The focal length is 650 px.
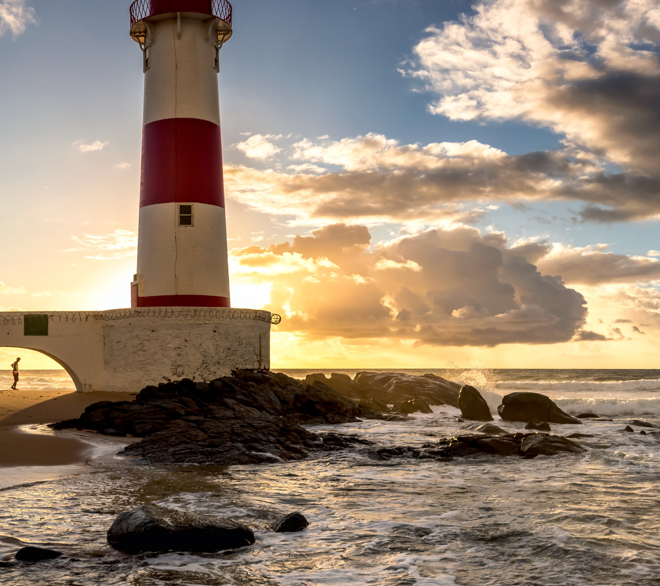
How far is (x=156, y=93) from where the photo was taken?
20.3 meters

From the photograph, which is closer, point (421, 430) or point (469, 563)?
point (469, 563)

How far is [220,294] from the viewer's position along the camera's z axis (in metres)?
20.3

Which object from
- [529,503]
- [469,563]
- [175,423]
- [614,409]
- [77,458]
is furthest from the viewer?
[614,409]

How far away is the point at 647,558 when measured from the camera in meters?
6.38

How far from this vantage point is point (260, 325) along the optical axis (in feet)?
66.3

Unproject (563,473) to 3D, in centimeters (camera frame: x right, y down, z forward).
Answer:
(414, 321, 1134)

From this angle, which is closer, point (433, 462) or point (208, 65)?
point (433, 462)

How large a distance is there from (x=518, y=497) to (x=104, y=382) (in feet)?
45.3

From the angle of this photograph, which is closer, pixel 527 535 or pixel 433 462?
pixel 527 535

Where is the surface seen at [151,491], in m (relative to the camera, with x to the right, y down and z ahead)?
(-2.46, 2.74, 9.08)

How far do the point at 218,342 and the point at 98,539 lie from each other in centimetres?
1255

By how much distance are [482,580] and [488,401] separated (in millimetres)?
25273

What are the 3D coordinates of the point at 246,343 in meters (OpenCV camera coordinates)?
(-2.50, 1.53, 19.68)

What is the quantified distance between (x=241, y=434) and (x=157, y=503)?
5.33 meters

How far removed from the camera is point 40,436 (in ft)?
44.5

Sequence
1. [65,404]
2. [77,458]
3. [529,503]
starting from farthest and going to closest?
[65,404] → [77,458] → [529,503]

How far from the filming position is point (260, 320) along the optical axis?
2024cm

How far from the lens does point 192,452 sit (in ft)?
40.7

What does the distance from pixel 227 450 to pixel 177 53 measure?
13.3m

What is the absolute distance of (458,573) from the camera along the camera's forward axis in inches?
234

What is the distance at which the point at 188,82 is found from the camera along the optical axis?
20.2m

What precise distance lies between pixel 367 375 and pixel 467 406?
9565mm
